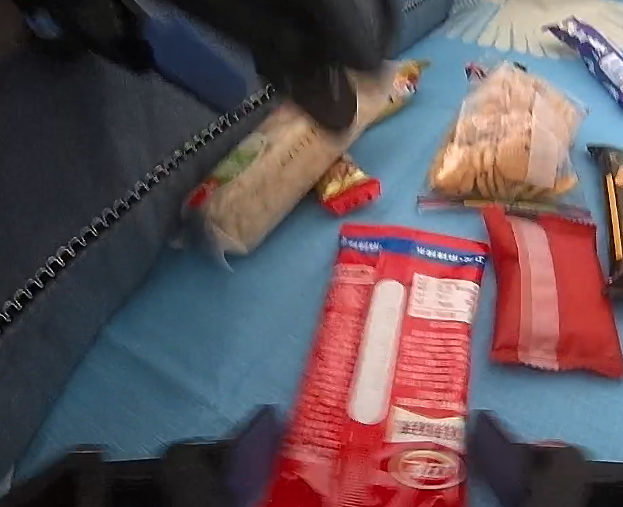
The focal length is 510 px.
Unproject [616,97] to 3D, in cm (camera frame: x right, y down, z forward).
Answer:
(20.8, -11.5, 29.7)

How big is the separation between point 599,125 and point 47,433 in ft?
1.140

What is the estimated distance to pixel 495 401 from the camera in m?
0.170

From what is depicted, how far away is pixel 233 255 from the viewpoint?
0.769 feet

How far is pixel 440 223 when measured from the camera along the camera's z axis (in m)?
0.232

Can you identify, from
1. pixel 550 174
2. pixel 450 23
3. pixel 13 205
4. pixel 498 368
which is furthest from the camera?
pixel 450 23

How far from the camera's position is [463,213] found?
0.769 feet

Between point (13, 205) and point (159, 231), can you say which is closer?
point (13, 205)

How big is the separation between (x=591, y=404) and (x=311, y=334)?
4.44 inches

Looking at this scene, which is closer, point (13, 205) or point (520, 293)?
point (13, 205)

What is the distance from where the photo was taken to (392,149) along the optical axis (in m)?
0.280

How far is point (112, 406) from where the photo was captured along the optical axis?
0.603ft

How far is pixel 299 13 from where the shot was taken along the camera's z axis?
0.071 metres

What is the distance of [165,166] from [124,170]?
24 millimetres

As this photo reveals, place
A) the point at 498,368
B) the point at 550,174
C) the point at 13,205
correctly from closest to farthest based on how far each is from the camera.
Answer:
the point at 13,205 → the point at 498,368 → the point at 550,174

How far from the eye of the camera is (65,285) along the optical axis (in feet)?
0.612

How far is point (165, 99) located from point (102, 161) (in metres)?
0.039

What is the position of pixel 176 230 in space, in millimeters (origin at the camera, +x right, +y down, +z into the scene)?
(-65, -12, 240)

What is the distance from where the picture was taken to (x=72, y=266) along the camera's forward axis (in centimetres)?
18.9

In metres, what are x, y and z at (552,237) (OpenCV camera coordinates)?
(0.106, -0.009, 0.207)

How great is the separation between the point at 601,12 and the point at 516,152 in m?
0.302

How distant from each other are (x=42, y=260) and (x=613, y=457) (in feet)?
0.736

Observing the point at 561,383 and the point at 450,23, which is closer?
the point at 561,383
